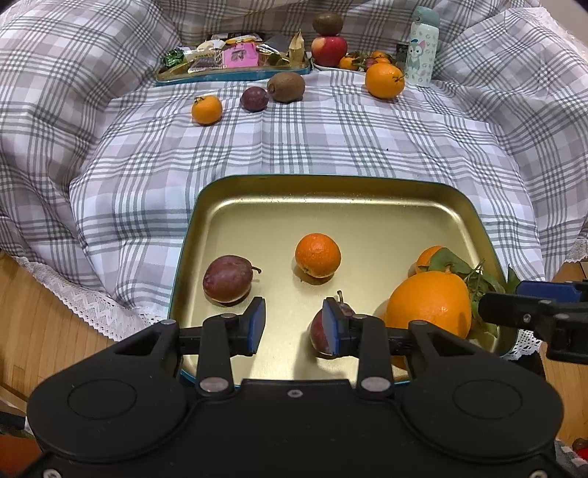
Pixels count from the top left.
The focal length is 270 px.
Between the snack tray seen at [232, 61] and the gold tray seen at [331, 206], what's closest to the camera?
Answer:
The gold tray
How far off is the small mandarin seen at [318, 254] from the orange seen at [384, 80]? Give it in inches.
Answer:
13.6 in
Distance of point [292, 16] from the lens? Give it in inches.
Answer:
19.1 in
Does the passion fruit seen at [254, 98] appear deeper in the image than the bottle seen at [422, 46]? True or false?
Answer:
False
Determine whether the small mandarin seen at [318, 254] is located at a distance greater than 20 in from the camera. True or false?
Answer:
False
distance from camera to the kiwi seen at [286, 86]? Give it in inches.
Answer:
14.4 in
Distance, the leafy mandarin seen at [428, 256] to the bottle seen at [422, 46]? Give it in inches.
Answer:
19.1 in
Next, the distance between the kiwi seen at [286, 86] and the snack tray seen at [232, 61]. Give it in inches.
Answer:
6.2 in
